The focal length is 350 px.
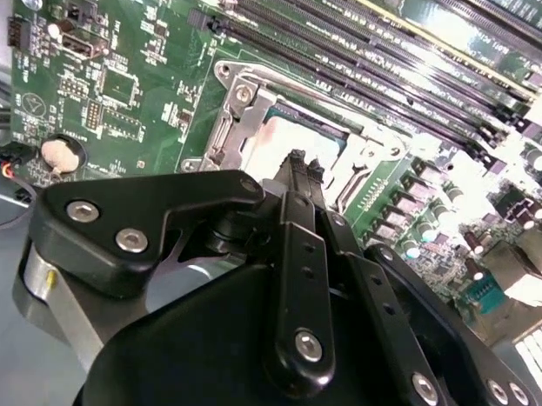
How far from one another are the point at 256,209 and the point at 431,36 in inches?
4.32

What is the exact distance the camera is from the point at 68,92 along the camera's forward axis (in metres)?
0.172

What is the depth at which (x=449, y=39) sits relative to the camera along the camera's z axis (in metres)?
0.146

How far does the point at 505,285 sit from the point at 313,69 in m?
0.157

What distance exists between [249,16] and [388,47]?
62mm

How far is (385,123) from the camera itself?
0.169m

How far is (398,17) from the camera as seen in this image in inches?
5.63

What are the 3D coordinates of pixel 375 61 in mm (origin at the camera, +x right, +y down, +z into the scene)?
(46, -63, 152)

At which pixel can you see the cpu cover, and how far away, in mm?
[239, 124], 168 mm

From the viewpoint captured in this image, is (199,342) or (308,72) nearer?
(199,342)

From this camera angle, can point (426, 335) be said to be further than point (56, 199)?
Yes

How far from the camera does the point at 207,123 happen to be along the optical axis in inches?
6.92

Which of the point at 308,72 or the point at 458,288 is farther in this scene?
the point at 458,288

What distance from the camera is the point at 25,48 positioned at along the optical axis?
16.0cm

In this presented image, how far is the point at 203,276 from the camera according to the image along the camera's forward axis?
240mm

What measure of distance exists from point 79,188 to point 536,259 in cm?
21.9

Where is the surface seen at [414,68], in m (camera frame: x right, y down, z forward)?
(0.064, -0.060, 0.153)

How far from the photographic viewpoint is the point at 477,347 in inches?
3.54
